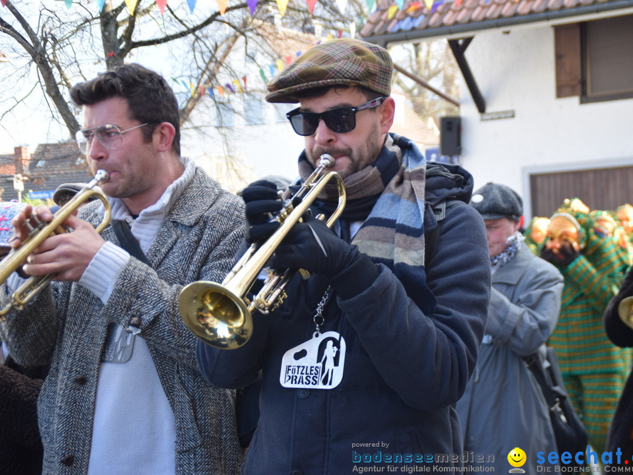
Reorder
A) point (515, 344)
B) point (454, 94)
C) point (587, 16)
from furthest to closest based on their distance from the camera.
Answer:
point (454, 94)
point (587, 16)
point (515, 344)

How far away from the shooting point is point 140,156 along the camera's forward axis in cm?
262

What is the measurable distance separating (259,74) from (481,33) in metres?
6.61

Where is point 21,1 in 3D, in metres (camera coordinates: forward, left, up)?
(2.90, 1.20, 0.96)

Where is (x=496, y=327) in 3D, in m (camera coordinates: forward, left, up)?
(3.88, -0.98, -0.49)

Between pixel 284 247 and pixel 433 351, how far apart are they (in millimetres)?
477

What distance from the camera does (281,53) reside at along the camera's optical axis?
654 centimetres

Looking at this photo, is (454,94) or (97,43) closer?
(97,43)

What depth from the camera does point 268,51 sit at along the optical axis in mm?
6139

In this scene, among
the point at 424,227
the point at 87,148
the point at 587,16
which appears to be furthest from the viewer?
the point at 587,16

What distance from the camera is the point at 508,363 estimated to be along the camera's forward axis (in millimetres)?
4026

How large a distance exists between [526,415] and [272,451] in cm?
233

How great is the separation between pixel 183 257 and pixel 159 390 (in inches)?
17.9

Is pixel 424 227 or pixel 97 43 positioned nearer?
pixel 424 227

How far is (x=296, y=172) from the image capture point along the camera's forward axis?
17.7 metres

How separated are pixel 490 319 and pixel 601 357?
1.69 meters

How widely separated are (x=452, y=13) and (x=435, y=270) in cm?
969

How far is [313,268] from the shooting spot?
71.4 inches

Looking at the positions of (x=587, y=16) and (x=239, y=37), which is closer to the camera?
(x=239, y=37)

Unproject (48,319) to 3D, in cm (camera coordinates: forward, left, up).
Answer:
(249, 94, -29)

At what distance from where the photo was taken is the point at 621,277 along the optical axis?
5.13 meters

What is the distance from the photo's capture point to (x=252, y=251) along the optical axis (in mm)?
1906

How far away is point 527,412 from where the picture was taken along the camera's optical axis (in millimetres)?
3930
